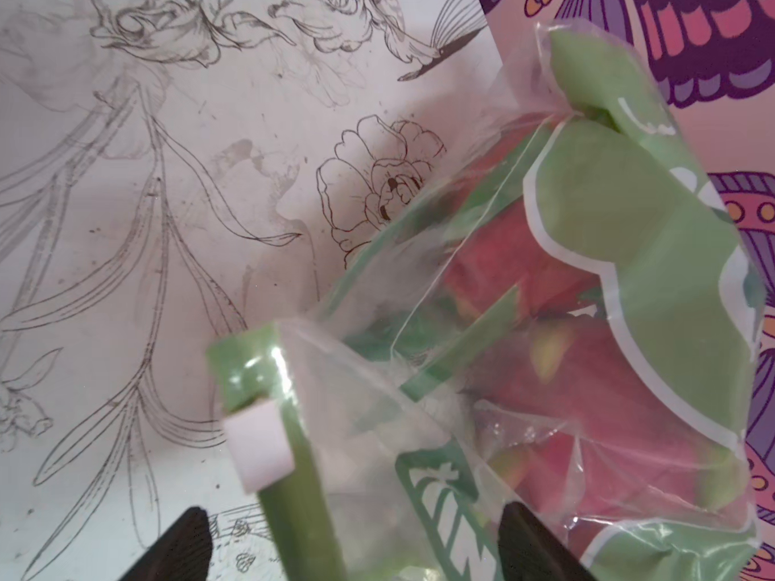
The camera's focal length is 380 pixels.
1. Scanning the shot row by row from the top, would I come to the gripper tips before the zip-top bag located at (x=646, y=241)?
no
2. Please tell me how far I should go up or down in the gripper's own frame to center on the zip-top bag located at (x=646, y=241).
4.8 cm up
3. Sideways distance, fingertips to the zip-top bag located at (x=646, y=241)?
10.0 cm right
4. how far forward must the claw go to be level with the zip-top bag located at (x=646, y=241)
~6.7 cm
